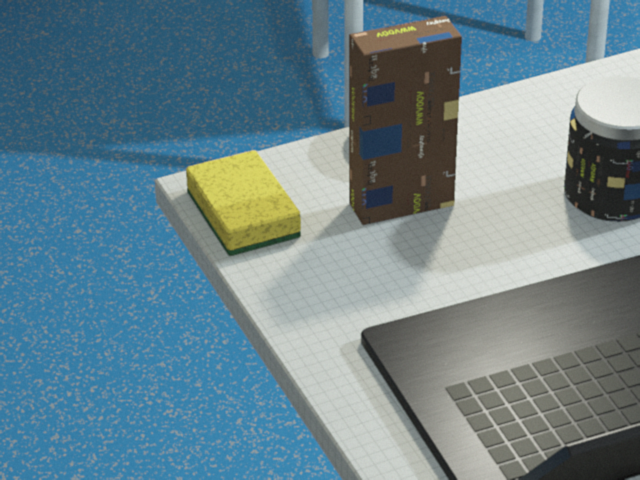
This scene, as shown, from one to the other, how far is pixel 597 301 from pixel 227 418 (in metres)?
1.104

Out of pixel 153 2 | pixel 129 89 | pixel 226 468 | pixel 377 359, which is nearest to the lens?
pixel 377 359

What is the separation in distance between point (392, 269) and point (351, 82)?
0.164 meters

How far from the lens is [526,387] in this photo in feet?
4.919

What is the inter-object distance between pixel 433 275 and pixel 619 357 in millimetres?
188

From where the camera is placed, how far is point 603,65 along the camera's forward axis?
74.62 inches

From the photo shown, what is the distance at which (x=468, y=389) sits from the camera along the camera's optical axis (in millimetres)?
1498

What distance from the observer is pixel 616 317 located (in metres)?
1.568

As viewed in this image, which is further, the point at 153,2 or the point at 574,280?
the point at 153,2

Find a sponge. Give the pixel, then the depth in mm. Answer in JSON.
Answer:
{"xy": [243, 203], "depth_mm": 1669}

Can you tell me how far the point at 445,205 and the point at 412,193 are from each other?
0.038 metres

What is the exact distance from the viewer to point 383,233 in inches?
66.14

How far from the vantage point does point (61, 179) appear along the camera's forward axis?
10.035ft

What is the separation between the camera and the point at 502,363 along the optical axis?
152.4 centimetres

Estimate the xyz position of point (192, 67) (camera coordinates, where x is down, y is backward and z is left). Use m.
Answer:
(-0.300, -3.321, 0.222)

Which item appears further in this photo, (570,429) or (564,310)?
(564,310)

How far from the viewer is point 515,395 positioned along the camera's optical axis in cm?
149.2

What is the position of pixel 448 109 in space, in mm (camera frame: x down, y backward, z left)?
(-112, -1644, -111)
